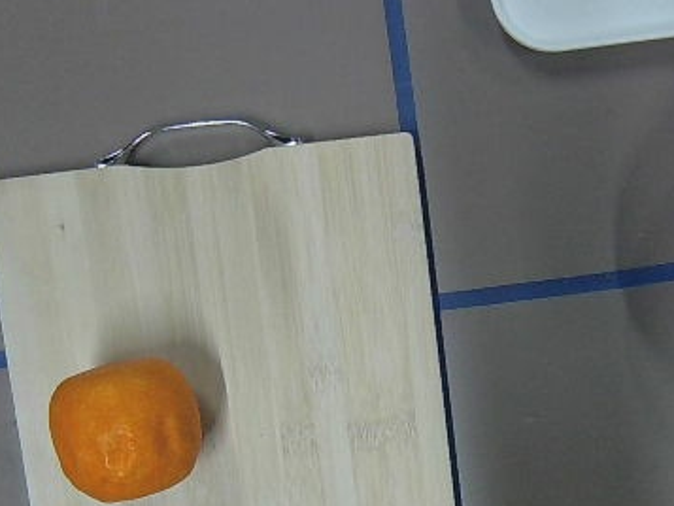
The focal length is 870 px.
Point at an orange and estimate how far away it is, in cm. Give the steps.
Location: (123, 418)
Edge pixels: (56, 453), (198, 406)
Apparent size = √((198 - 56)² + (453 - 406)²) = 150 px
Physical size ≈ 7.3 cm
Depth = focal length · physical size / apparent size = 870 · 7.3 / 150 = 42.3 cm
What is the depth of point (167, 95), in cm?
48.1
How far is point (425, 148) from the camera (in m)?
0.483
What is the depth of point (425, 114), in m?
0.481
